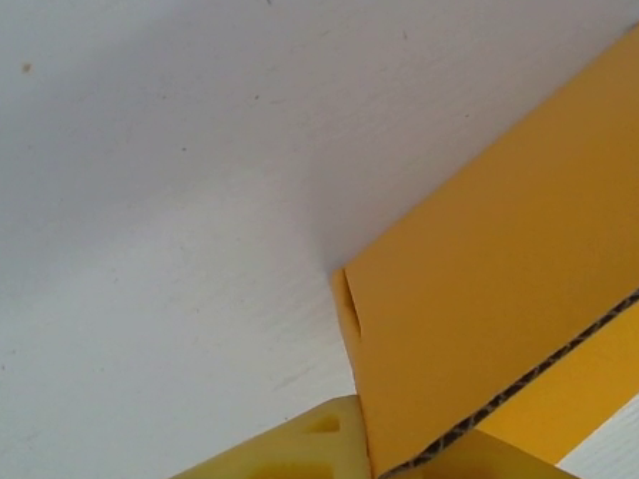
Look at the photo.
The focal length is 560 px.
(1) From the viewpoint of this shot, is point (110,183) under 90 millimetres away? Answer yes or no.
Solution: No
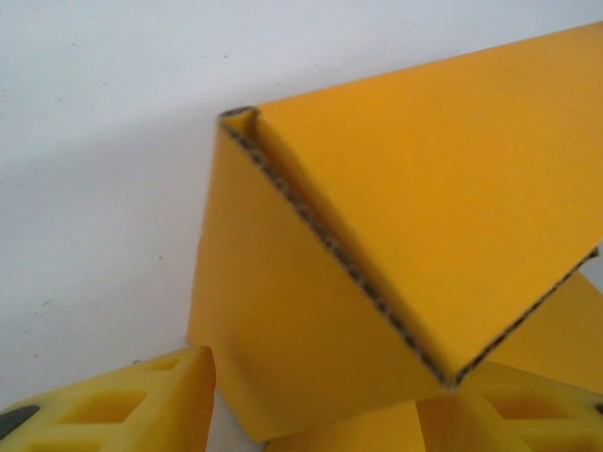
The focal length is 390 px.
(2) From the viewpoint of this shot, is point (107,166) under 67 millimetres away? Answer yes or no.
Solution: No
